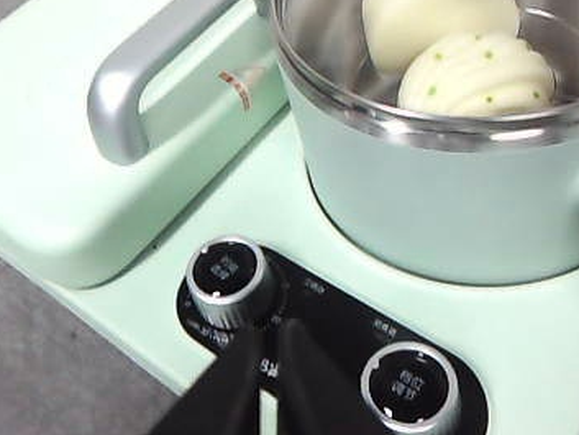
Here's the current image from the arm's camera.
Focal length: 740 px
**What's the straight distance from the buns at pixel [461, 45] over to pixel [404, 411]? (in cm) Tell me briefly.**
About 13.9 centimeters.

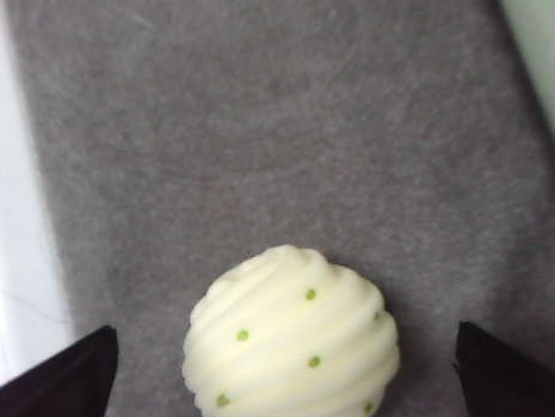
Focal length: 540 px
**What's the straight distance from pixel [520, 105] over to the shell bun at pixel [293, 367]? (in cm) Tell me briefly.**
About 11.7 centimeters.

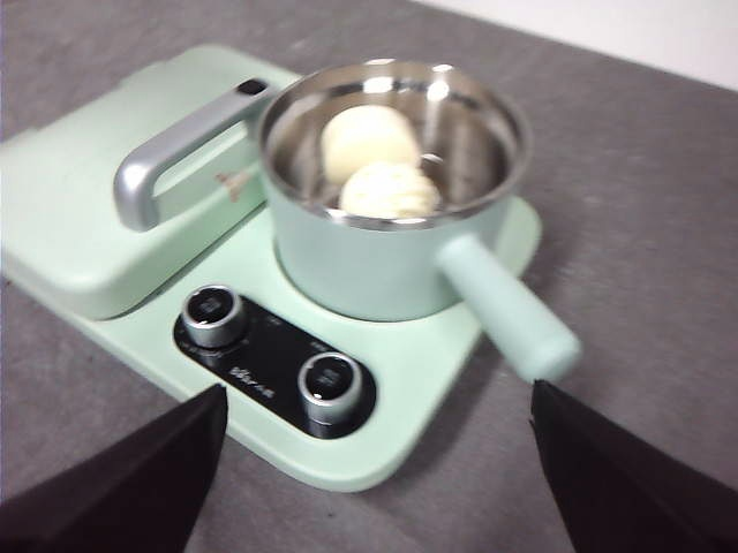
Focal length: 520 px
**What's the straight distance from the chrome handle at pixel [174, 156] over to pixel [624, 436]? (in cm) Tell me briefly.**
About 29.3 centimeters.

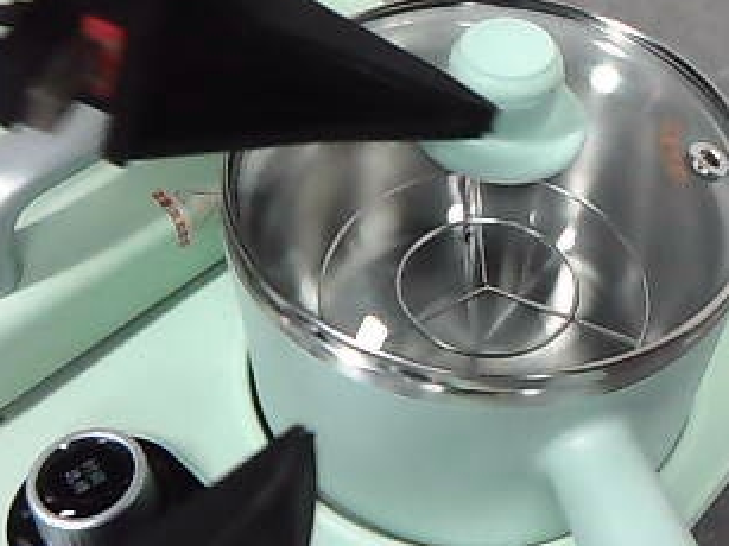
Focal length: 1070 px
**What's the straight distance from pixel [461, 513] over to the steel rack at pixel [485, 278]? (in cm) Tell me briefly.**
About 8.0 centimeters.

